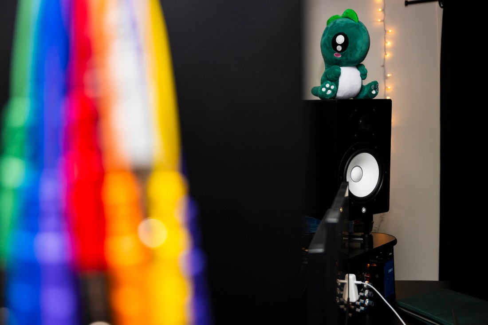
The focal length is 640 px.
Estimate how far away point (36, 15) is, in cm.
120.7
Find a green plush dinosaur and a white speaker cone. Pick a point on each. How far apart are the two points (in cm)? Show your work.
Green plush dinosaur: pixel (345, 59), depth ≈ 225.9 cm
White speaker cone: pixel (362, 174), depth ≈ 211.7 cm
Gap in the image plane ≈ 40.2 cm
Depth gap = 225.9 − 211.7 = 14.2 cm
Total distance = √(gap in the image plane² + depth gap²) = √(40.2² + 14.2²) = 42.6 cm
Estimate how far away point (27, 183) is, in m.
1.21
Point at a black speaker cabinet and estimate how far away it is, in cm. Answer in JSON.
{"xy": [348, 154], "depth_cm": 202.0}
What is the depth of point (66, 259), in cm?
120.1
